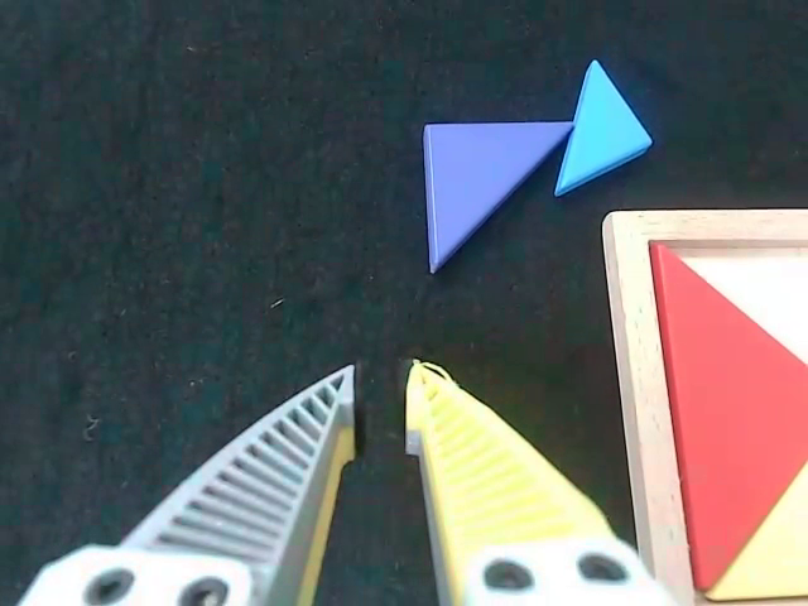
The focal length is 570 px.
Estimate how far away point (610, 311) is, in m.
0.175
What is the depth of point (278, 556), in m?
0.078
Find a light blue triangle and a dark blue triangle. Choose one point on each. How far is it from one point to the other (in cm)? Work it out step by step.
Light blue triangle: at (602, 130), depth ≈ 18.0 cm
Dark blue triangle: at (479, 181), depth ≈ 17.5 cm
Offset across the image ≈ 4.3 cm
Depth offset = 18.0 - 17.5 = 0.5 cm
Distance = sqrt(offset across the image^2 + depth offset^2) = sqrt(4.3^2 + 0.5^2) = 4.3 cm
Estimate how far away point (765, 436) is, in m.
0.160
